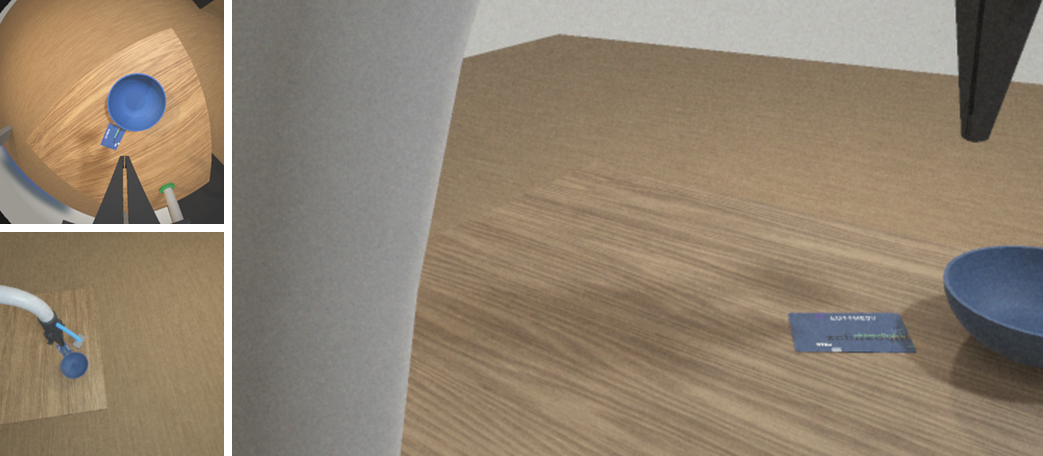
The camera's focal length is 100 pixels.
[request] What is the distance between the card @ column 112, row 136 and the bowl @ column 136, row 102, measured point to point (meters)?
[reply] 0.125 metres
[request] Find the depth of the card @ column 112, row 136. Use meters.
[reply] 0.295 metres
[request] Tell me the distance between the camera and the bowl @ column 136, row 102. Use meters.
[reply] 0.253 metres
[request] More than 2 metres between the camera and the point at column 61, row 80?
[reply] No
[request] Tell me how far into the scene the point at column 50, row 94 sits, measured from the camera. Use meters.
[reply] 1.210 metres
